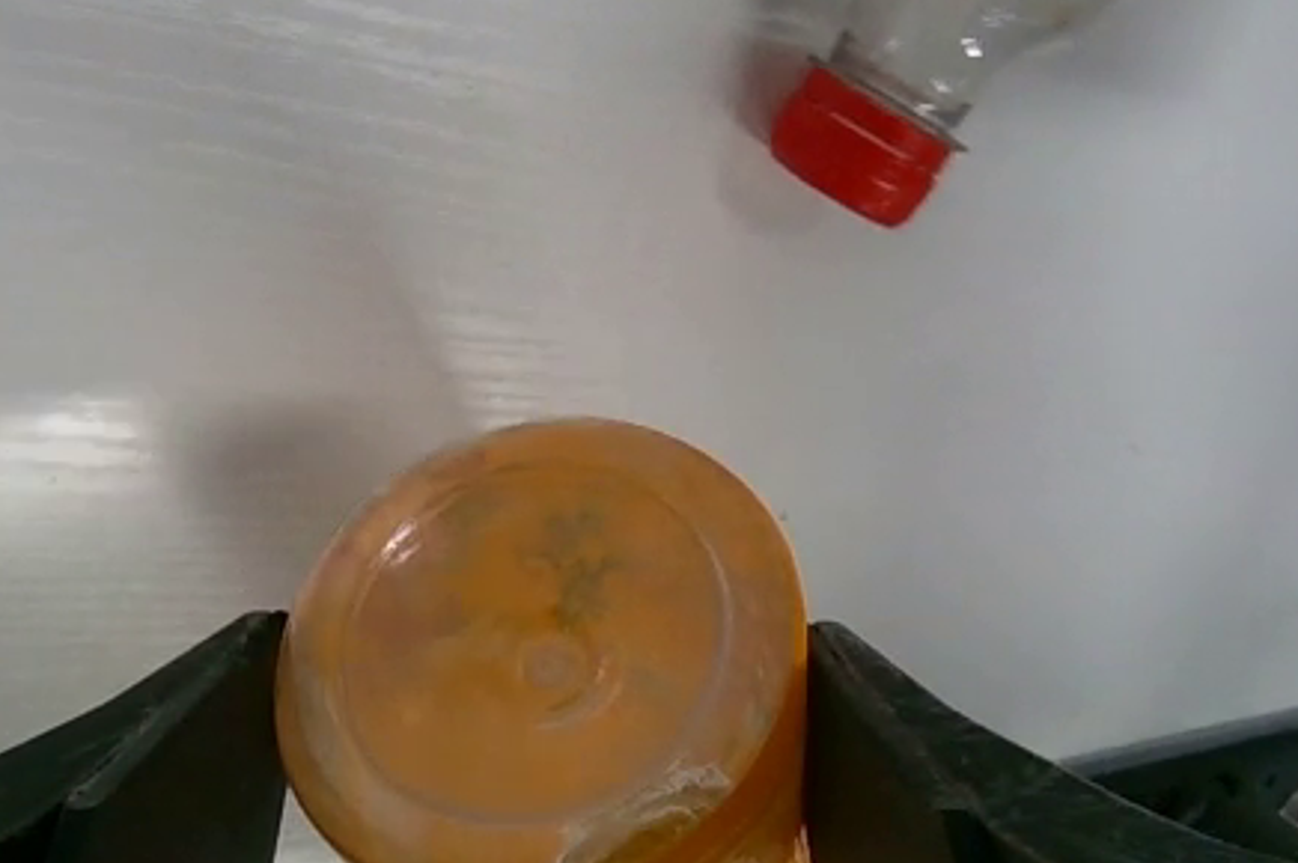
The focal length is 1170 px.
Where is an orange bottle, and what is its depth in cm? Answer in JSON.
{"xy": [543, 674], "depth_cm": 12.9}
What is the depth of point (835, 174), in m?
0.198
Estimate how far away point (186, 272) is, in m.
0.173
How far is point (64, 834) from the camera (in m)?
0.083
